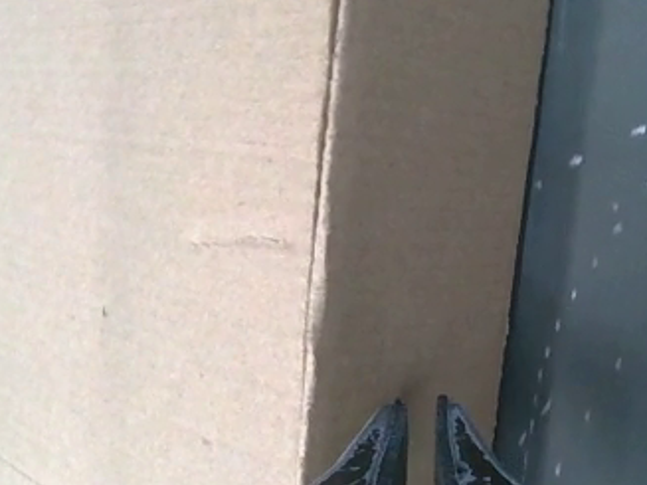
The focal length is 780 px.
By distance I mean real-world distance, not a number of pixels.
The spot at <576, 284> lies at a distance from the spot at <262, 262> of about 7 centimetres.
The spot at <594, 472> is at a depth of 17 centimetres.
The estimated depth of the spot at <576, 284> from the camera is 17 centimetres.
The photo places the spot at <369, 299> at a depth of 15 centimetres.
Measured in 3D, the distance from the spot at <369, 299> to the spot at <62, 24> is 11 centimetres.
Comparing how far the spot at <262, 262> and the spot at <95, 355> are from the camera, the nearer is the spot at <262, 262>.
